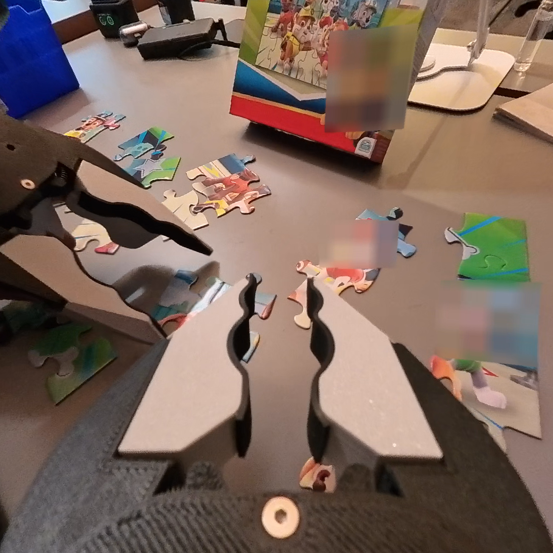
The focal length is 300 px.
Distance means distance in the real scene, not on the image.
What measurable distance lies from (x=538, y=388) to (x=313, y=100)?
294mm

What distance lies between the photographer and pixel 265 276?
245mm

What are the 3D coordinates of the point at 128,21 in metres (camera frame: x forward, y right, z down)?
(0.652, -0.286, -0.488)

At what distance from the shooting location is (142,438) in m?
0.063

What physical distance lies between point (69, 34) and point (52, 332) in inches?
29.93

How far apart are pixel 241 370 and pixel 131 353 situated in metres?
0.165

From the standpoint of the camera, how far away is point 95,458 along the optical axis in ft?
0.193

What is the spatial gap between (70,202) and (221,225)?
0.116 meters

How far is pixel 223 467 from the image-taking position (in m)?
0.161

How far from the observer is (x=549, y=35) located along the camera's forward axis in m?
1.608

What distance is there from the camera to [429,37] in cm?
27.2

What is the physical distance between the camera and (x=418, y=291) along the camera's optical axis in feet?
0.719

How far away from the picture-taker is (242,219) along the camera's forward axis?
290 mm

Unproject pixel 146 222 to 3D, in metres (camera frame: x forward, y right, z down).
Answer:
(0.228, -0.094, -0.037)

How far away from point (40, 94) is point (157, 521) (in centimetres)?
63.9

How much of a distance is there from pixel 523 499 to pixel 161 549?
6.4 cm

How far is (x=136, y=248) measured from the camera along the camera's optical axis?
0.861 feet

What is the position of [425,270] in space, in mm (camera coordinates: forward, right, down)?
(230, 112, -3)
